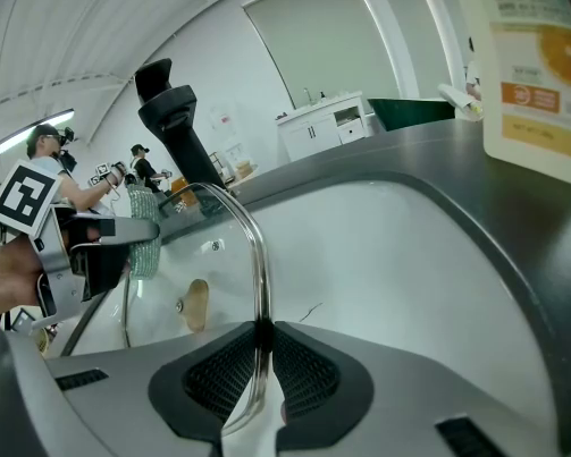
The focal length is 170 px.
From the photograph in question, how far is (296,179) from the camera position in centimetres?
18.9

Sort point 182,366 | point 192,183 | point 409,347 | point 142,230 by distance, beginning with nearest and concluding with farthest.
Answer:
1. point 182,366
2. point 409,347
3. point 142,230
4. point 192,183

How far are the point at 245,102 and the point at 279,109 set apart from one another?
46.3 cm

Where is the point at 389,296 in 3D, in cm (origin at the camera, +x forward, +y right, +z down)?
(15.3, 10.6, 6.7)

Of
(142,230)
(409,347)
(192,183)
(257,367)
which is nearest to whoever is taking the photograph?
(257,367)

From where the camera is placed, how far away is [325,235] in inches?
7.13

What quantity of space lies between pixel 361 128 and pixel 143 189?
2.19 metres

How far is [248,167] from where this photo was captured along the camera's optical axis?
1.81 meters

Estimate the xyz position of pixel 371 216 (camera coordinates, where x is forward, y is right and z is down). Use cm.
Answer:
(14.9, 7.8, -1.2)

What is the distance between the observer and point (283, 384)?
0.08m

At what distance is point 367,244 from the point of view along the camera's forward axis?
0.534ft

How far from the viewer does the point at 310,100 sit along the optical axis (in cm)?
200.5

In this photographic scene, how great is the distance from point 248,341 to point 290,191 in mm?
143

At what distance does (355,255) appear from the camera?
173 millimetres

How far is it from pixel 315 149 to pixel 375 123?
892 mm

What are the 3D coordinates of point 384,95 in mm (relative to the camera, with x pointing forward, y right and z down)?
(1865, 1367, -1796)

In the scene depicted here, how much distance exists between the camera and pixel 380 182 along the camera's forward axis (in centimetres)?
14.1

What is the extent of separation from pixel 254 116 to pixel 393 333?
2577 millimetres

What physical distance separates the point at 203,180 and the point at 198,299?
0.516 feet

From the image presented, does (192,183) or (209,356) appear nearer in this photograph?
(209,356)

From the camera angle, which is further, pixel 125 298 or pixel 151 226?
pixel 125 298

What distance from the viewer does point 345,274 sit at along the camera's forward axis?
182 millimetres

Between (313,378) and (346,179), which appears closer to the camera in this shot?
(313,378)
